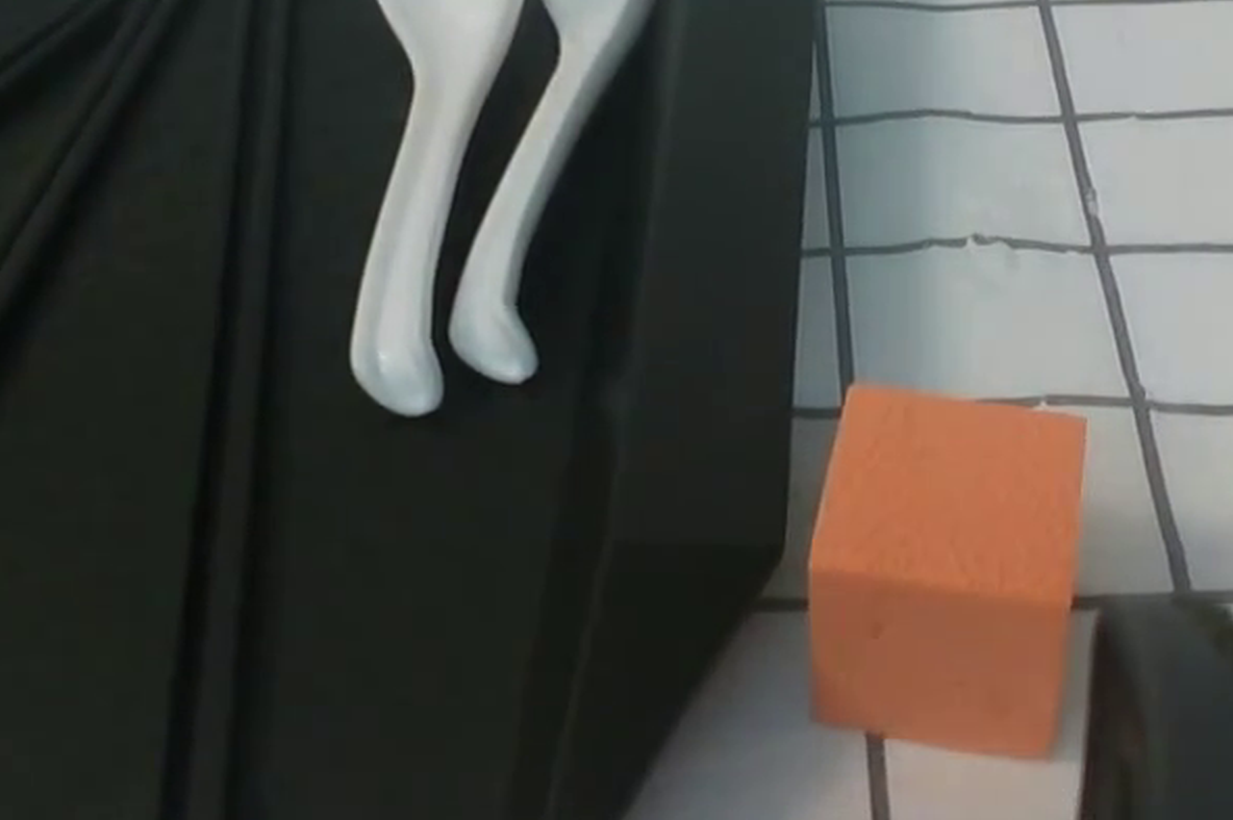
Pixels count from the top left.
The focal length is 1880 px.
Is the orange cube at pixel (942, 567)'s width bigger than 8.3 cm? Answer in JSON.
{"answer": false}
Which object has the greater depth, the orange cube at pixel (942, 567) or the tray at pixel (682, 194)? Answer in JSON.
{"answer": "tray"}
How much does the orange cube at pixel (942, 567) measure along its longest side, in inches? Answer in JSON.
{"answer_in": 2.1}
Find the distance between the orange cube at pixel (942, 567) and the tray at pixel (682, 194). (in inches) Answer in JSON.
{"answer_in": 4.3}
